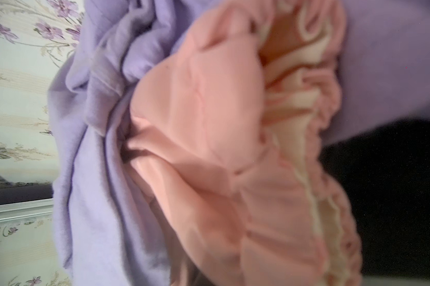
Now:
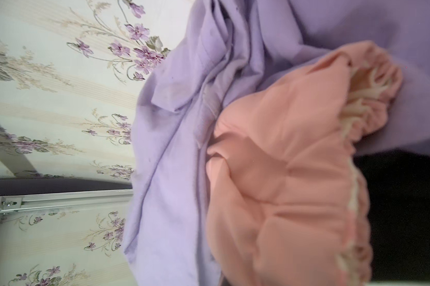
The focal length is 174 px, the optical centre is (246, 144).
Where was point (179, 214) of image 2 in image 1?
[98, 219]
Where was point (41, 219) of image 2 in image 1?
[16, 229]
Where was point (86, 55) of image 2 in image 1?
[11, 41]
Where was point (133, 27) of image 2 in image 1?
[56, 0]
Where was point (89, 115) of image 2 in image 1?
[42, 114]
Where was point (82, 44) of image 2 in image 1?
[0, 27]
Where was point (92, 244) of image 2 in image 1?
hidden
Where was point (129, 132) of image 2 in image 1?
hidden
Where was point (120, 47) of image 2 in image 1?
[48, 28]
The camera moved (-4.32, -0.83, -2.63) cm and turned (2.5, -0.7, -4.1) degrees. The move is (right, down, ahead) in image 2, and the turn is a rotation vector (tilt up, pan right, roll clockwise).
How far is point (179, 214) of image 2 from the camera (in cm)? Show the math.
Match in image 1: (98, 219)
Lens distortion: small, but non-square pixels can throw off triangulation
Depth by eye ≈ 13.6 cm
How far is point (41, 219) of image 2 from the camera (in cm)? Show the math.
Match in image 1: (16, 229)
Lens distortion: small, but non-square pixels can throw off triangulation
Depth by eye ≈ 49.0 cm
